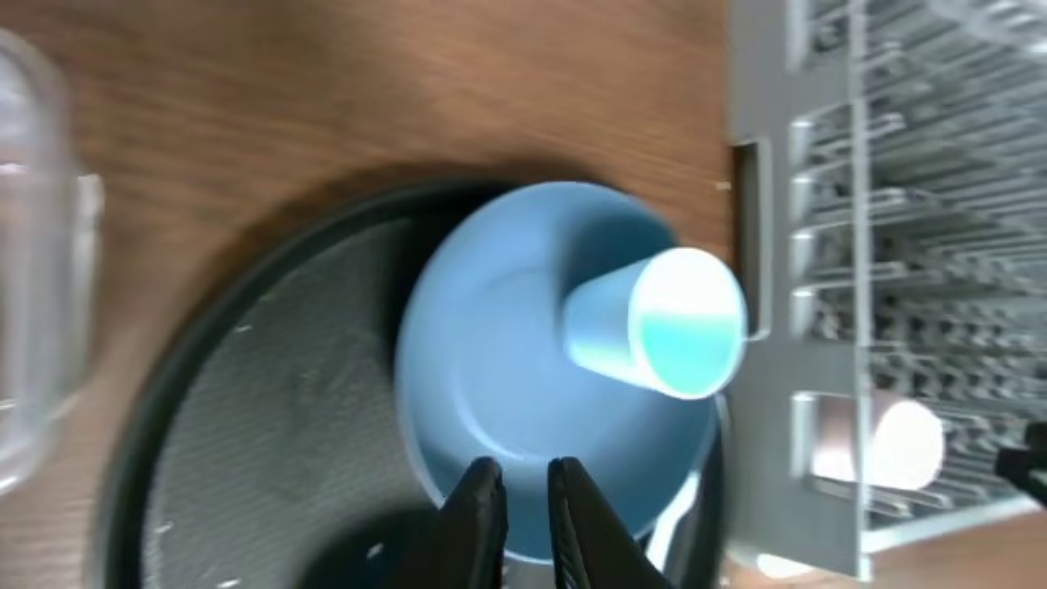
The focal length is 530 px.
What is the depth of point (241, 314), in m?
0.251
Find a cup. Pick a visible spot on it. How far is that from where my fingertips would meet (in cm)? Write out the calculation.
Where the fingertips would meet: at (521, 483), depth: about 9.5 cm
Cup: at (656, 329), depth: about 31.4 cm
Forward = object depth - fingertip depth = 31.4 - 9.5 = 21.9 cm
Right of the fingertips: about 7.7 cm
Down from the fingertips: about -1.3 cm
Total distance = sqrt(forward^2 + right^2 + down^2) = sqrt(21.9^2 + 7.7^2 + (-1.3)^2) = 23.3 cm
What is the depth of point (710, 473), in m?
0.374
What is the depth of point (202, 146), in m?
0.252
